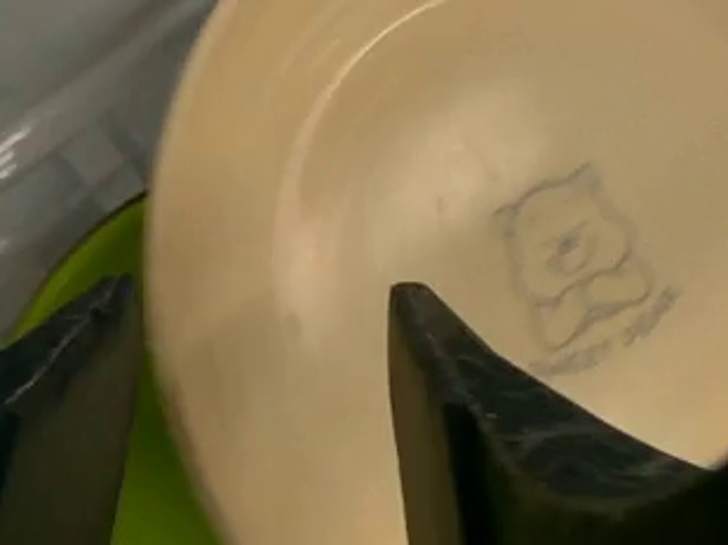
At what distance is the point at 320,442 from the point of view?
19.8 centimetres

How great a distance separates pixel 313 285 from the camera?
19.9cm

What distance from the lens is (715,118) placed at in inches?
9.15

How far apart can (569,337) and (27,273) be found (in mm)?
137

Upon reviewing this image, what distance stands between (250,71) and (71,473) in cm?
9.9

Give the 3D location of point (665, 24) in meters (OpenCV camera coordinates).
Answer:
(0.073, -0.061, 0.226)

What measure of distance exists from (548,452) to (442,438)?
12mm

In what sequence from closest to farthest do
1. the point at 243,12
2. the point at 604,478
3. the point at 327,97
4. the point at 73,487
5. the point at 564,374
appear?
the point at 604,478
the point at 73,487
the point at 243,12
the point at 327,97
the point at 564,374

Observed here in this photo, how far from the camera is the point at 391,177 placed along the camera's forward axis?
0.208 m

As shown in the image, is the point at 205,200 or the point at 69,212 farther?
the point at 69,212

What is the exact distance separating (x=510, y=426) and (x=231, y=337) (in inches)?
4.05

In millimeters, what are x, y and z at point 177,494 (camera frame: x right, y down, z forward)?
(-39, 46, 192)

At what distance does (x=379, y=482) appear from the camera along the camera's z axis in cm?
20.5

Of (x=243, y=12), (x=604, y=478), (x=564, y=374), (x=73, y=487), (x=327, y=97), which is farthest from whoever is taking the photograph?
(x=564, y=374)

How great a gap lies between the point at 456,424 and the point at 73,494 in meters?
0.048

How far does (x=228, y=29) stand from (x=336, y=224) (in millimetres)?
51

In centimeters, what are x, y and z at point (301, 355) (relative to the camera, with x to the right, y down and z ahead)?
(-1.3, 1.7, 19.7)

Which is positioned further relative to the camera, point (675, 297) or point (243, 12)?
point (675, 297)

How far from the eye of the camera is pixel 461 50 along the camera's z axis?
212mm

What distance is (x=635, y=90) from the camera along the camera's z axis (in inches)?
8.95

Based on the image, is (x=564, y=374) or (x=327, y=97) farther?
(x=564, y=374)

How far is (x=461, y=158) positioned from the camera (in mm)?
216

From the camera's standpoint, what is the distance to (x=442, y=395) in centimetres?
9.7
